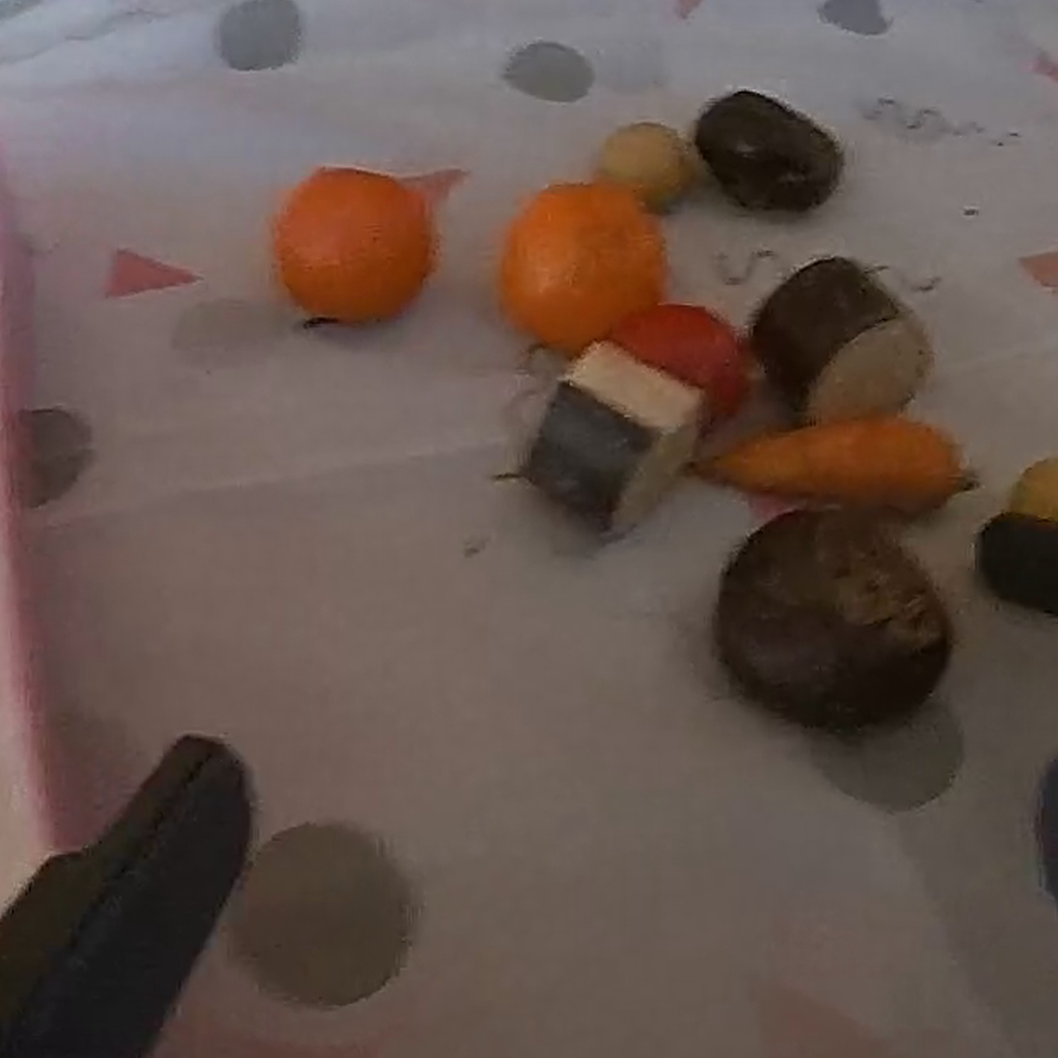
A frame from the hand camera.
With pixel columns counted from the left edge, is the dark brown round fruit at [835, 633]'s column minus the centre column negative or positive? -> Positive.
Suppose a radar at the camera lens pinged once. Would the echo off the dark brown round fruit at [835, 633] arrive after the echo off the small yellow fruit at [646, 158]? -> No.
Is it wrong to say the dark brown round fruit at [835, 633] isn't to the left of the small yellow fruit at [646, 158]? -> No.
If a ripple spread out evenly in all directions from the camera, which object would it pass first, the dark brown round fruit at [835, 633] or the small yellow fruit at [646, 158]? -> The dark brown round fruit.
